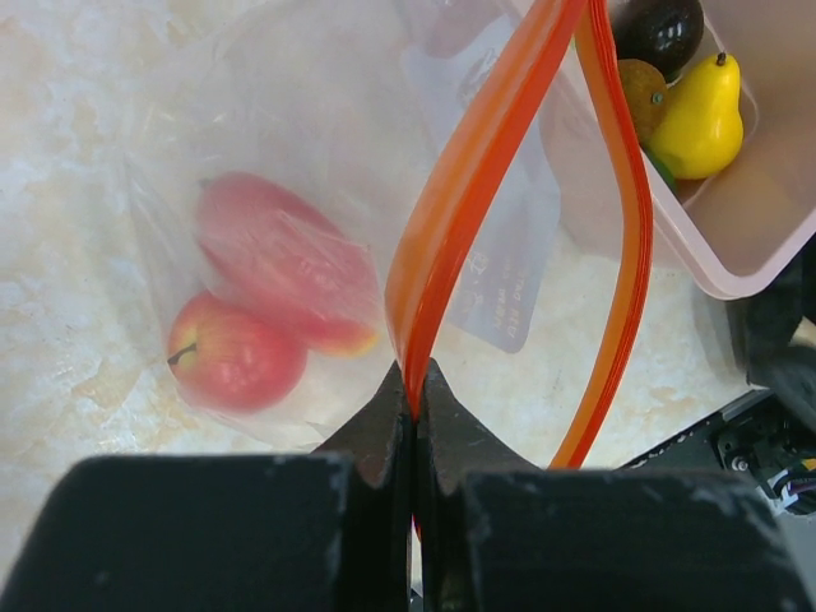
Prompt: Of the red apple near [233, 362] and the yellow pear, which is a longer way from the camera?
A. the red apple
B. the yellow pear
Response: B

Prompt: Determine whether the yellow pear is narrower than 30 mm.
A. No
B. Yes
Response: A

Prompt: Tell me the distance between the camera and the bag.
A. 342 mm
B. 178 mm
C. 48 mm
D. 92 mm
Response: A

